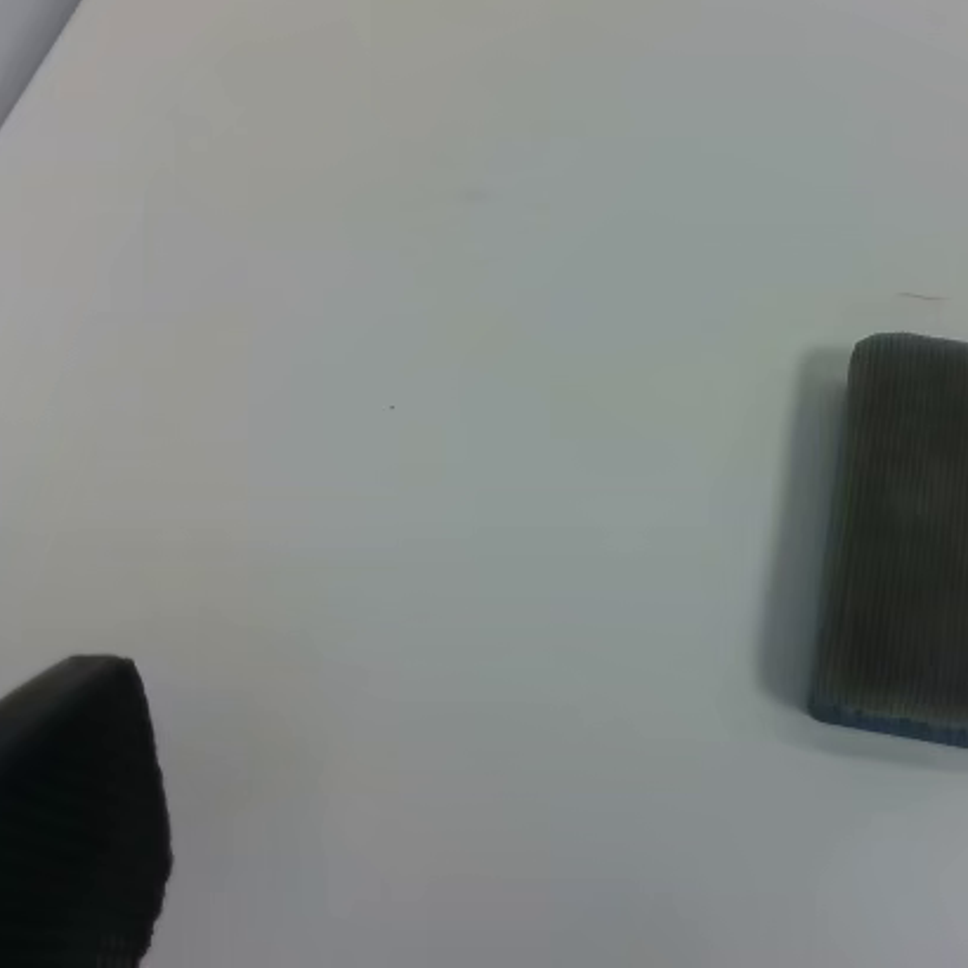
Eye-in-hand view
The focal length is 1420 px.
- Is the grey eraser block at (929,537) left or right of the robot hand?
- From what I can see, right.
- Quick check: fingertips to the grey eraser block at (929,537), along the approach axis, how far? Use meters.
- Approximately 0.198 m.
